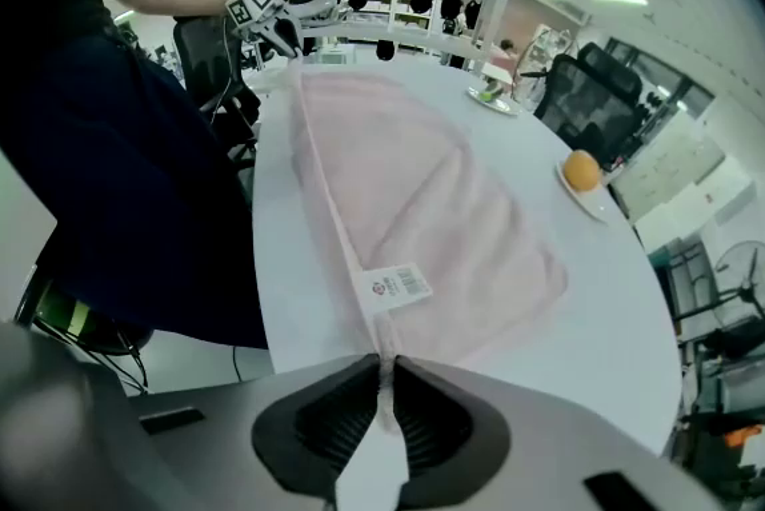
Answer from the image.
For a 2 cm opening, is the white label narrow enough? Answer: no
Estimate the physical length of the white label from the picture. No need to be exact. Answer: 6 cm end to end.
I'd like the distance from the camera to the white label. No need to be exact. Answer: 18 cm from the camera.
